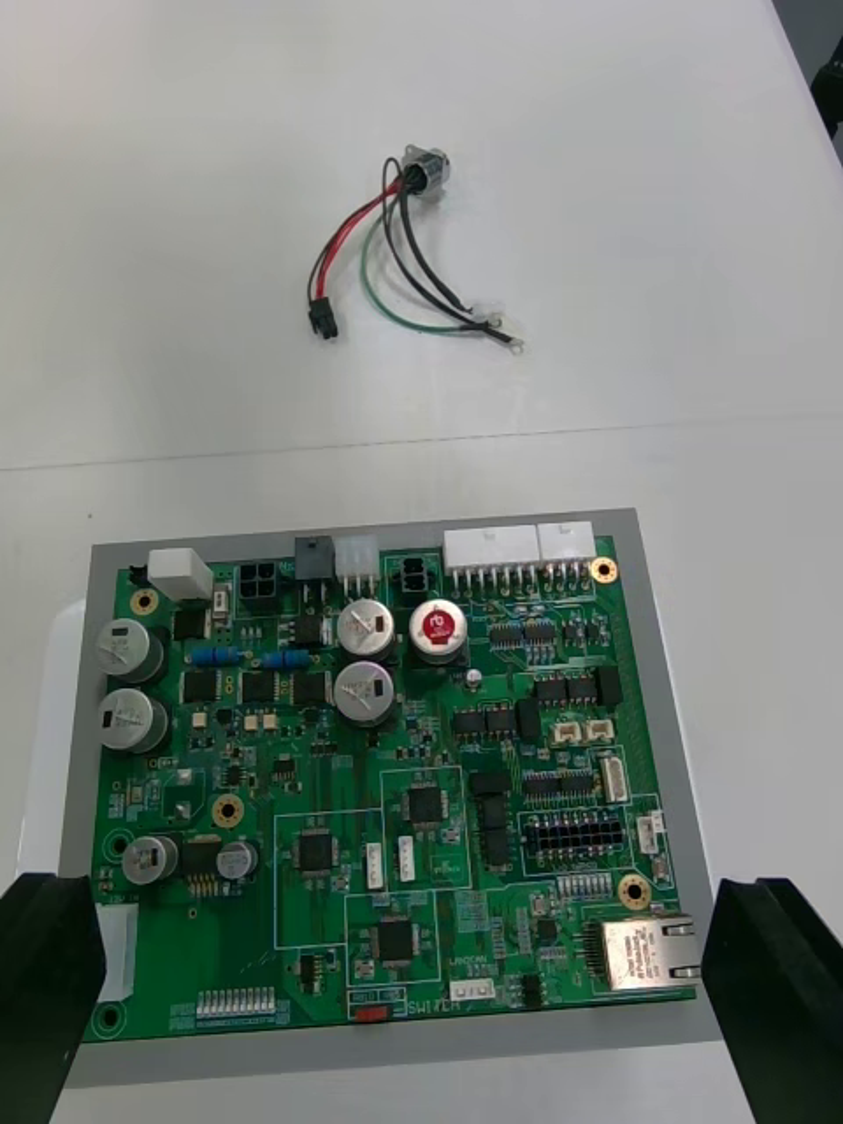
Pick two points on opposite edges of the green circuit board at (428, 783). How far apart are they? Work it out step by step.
Real size ≈ 17.4 cm
Edge pixels: (97, 806), (654, 768)
Size in the image = sqrt((654 - 97)^2 + (806 - 768)^2) = 558 px
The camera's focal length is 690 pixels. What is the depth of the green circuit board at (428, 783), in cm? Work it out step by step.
Depth = focal length * real size / size in the image = 690 * 17.4 / 558 = 21.5 cm
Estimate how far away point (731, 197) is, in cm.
50.4
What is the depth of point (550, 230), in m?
0.49
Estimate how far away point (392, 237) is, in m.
0.49
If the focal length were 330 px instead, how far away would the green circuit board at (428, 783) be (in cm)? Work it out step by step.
Depth = focal length * real size / size in the image = 330 * 17.4 / 558 = 10.3 cm
